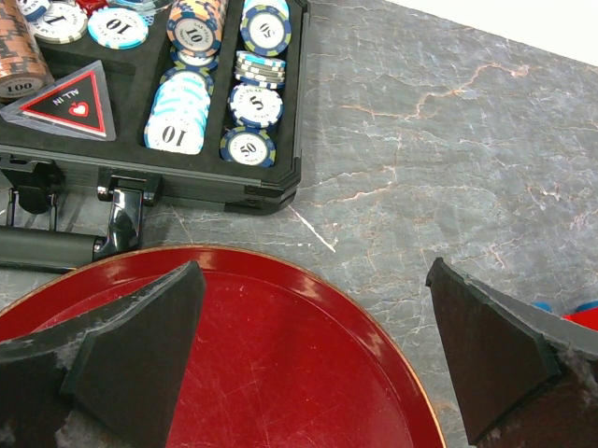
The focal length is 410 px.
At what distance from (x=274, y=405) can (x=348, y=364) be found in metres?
0.06

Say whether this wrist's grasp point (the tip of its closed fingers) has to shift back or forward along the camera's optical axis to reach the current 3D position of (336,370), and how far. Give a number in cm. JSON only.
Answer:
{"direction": "forward", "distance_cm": 12.1}

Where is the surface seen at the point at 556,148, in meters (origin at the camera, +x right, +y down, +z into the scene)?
(0.276, -0.081, 0.415)

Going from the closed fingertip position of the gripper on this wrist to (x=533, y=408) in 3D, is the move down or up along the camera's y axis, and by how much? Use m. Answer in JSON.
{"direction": "down", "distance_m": 0.019}

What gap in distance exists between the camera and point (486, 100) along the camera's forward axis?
426 mm

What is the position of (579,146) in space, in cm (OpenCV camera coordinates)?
(30.9, -8.6, 42.5)

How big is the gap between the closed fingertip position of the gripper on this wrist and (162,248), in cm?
14.5

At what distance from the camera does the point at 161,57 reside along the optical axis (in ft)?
1.00

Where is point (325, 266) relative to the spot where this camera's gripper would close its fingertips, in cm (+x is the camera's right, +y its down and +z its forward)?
(1.4, 1.5, 15.7)

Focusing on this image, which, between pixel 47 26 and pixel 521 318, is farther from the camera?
pixel 47 26

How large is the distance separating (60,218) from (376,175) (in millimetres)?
244

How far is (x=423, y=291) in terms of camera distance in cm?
31.2

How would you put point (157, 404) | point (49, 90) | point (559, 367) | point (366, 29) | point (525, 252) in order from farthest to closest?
point (366, 29), point (525, 252), point (49, 90), point (157, 404), point (559, 367)

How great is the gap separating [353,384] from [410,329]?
0.202ft

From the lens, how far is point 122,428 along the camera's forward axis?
91 millimetres

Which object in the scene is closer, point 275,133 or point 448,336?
point 448,336

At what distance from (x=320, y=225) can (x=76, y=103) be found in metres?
0.19

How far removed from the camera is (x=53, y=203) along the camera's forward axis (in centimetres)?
26.8

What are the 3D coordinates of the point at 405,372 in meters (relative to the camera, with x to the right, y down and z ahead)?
(0.069, 0.097, 0.258)

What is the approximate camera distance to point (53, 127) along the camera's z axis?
26.1 centimetres

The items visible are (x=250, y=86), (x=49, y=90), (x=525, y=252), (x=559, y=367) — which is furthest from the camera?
(x=525, y=252)

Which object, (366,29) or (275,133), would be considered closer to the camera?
(275,133)

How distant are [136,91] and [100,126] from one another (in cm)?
3.5

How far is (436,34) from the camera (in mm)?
460

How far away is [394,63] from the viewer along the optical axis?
16.66 inches

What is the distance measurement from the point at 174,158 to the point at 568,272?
343mm

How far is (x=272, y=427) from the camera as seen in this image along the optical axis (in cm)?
24.9
